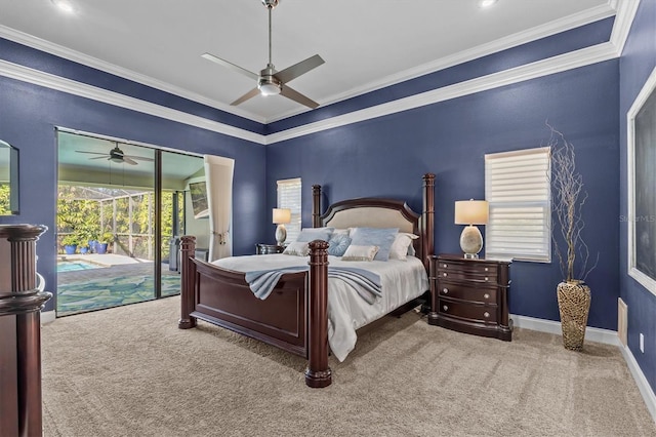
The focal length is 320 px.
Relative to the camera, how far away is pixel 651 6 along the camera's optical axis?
213cm

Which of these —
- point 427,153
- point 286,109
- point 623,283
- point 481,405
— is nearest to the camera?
point 481,405

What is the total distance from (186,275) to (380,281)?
2.17 metres

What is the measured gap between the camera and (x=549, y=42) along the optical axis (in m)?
3.45

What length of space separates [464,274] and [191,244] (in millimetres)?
3074

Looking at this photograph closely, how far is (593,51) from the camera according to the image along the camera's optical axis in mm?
3197

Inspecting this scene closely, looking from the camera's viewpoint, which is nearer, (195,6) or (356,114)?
(195,6)

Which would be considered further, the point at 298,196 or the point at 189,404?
the point at 298,196

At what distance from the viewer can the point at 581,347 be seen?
9.50 feet

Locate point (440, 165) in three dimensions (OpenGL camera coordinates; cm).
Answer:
(149, 70, -421)

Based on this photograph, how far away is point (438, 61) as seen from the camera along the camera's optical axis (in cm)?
415

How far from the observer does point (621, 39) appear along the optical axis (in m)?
2.94

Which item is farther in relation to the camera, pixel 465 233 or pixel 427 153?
pixel 427 153

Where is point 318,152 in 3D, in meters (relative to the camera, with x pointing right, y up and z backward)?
(-0.17, 1.17, -5.62)

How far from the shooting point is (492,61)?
3.81m

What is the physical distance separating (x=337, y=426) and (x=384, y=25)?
371 cm

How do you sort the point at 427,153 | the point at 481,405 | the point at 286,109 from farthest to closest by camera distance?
the point at 286,109, the point at 427,153, the point at 481,405

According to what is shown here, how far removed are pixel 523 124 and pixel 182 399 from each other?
4188mm

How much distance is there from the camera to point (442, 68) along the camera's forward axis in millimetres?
4195

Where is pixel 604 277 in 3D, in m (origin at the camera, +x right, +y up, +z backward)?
(2.73, -0.58, -3.14)

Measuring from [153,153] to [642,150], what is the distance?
18.5 feet

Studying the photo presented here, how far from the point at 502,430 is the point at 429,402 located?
17.0 inches

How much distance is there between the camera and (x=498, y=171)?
12.4 ft
